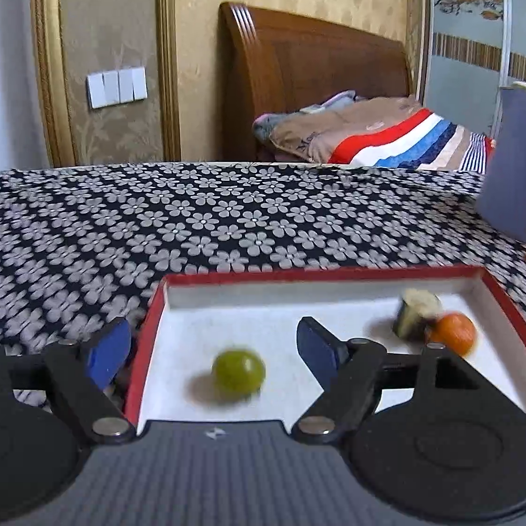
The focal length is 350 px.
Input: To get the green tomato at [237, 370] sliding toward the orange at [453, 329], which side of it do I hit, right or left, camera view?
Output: left
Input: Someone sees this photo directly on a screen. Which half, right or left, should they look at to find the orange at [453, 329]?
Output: right
